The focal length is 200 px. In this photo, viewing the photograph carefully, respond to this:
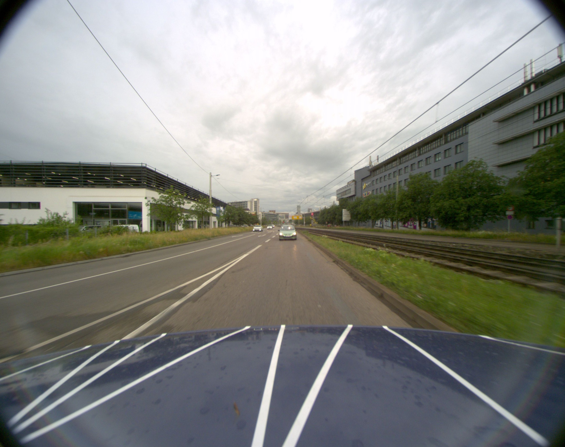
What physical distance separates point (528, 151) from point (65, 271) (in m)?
49.6

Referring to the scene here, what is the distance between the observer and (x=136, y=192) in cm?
3550

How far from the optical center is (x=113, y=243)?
1284 cm

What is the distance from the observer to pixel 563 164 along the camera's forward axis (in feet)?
54.5

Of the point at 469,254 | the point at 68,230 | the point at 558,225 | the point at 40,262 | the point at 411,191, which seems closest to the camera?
the point at 558,225

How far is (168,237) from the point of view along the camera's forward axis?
61.8 ft

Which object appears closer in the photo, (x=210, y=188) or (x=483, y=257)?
(x=483, y=257)

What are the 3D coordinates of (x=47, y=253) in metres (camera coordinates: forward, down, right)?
(9.42, 1.32, -11.19)

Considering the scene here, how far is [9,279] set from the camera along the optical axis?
25.2 feet

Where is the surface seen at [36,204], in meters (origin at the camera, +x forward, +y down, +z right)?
(35.71, -3.88, -44.45)

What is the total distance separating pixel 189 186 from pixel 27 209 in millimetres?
29124

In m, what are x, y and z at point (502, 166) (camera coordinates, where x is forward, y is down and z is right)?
(31.09, -9.19, 34.29)

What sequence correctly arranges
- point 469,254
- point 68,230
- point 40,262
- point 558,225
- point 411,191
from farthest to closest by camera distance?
point 411,191 → point 68,230 → point 469,254 → point 40,262 → point 558,225

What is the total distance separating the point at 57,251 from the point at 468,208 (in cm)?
3734

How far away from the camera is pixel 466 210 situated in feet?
80.8

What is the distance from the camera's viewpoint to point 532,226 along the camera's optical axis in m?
28.9

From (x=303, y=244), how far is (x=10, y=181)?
193ft

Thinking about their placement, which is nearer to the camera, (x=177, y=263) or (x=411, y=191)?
(x=177, y=263)

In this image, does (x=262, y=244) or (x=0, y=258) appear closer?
(x=0, y=258)

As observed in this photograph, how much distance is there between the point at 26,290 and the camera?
6051 millimetres

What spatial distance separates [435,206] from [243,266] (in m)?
30.8

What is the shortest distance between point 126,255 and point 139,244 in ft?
5.97

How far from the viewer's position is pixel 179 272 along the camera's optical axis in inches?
297
